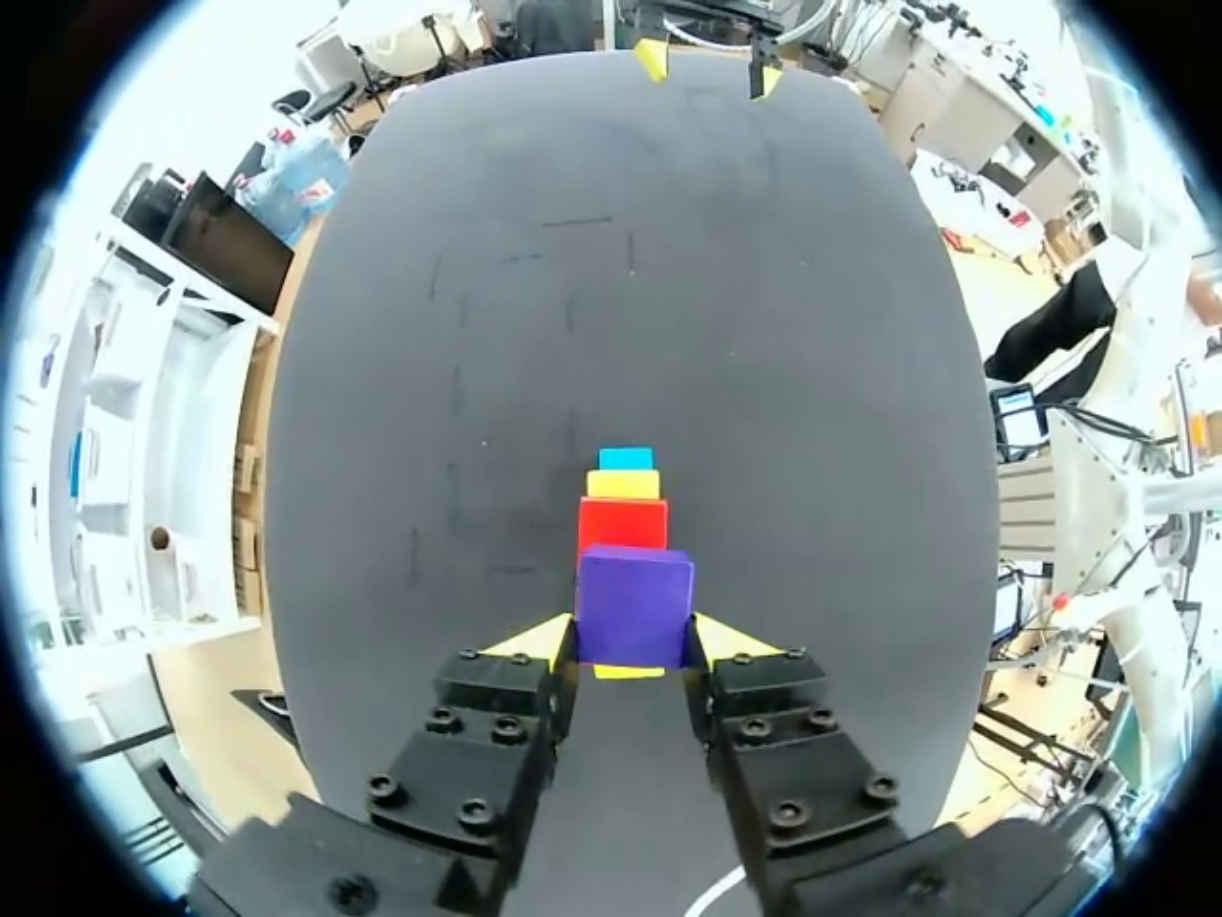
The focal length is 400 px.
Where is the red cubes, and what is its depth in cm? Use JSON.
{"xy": [625, 520], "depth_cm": 13.8}
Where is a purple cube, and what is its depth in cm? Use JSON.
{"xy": [632, 600], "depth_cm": 10.8}
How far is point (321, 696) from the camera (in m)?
0.236
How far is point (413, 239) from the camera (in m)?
0.285
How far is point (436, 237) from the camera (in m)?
0.285
